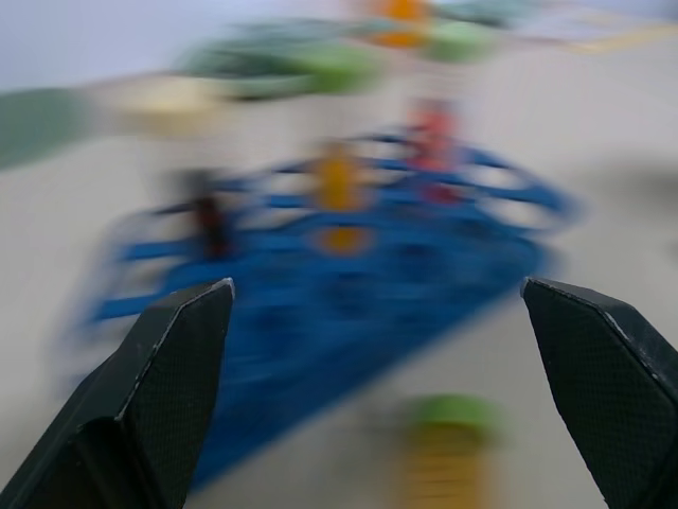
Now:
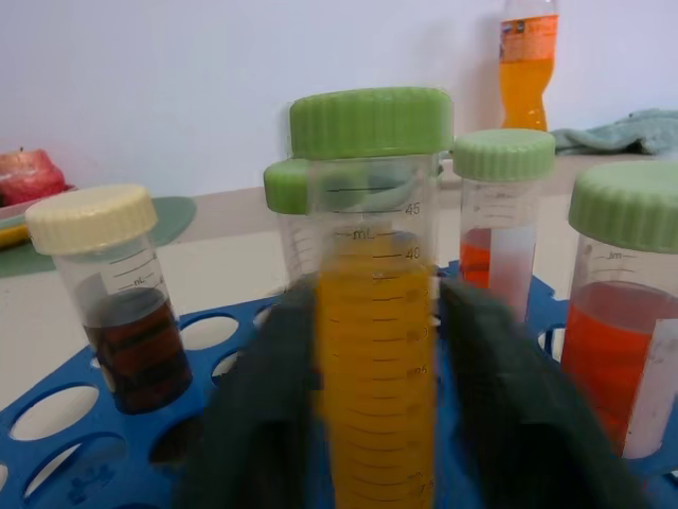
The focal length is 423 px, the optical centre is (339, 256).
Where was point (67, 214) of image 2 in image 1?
[180, 110]
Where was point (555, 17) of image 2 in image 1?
out of view
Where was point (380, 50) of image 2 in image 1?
out of view
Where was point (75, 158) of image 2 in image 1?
out of view
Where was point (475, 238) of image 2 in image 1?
[432, 109]
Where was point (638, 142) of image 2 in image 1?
[496, 17]
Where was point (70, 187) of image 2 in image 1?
out of view
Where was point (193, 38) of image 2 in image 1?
out of view
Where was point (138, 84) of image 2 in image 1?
out of view
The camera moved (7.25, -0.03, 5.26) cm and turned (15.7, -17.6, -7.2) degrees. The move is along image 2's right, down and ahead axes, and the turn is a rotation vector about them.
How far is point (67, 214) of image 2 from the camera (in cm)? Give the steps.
In image 1: (180, 110)
Lens distortion: small
Without the rotation = (180, 110) rotated by (-15.7, 17.6, 7.2) degrees = (332, 228)
Disparity in x = 332 − 67 = 265 px
Pixels from centre = 332 − 339 = -7 px
Depth = (focal length × move right − pixels from centre × move ahead) / disparity = (423 × 7.25 − (-7) × 5.26) / 265 = (3066.75 − (-36.82)) / 265 = 3103.57 / 265 = 11.7 cm
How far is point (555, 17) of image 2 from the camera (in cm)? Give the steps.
In image 1: out of view, so can't triangulate
Depth ≈ 46.1 cm
